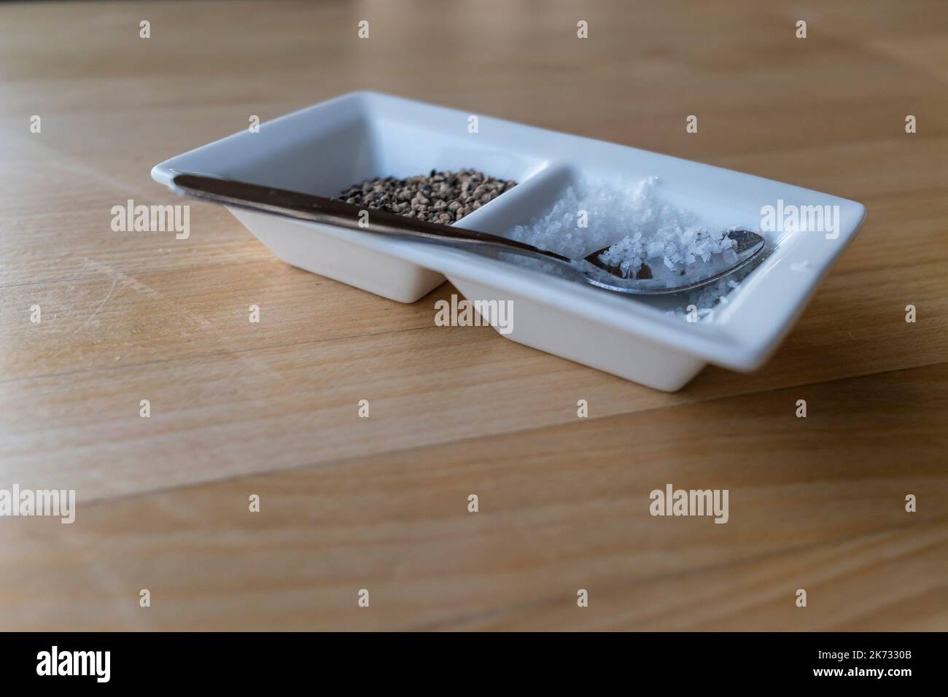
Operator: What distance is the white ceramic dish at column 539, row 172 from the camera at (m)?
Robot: I'd estimate 0.270m.
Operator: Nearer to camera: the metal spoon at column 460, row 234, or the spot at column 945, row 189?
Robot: Going with the metal spoon at column 460, row 234.
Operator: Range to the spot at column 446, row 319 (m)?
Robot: It's roughly 0.254m from the lens.
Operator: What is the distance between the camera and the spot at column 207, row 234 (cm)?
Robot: Close to 28.6cm.
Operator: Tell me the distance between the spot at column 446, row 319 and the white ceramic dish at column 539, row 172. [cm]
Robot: Roughly 4.1cm.
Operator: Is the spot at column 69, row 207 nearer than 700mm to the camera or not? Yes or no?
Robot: yes
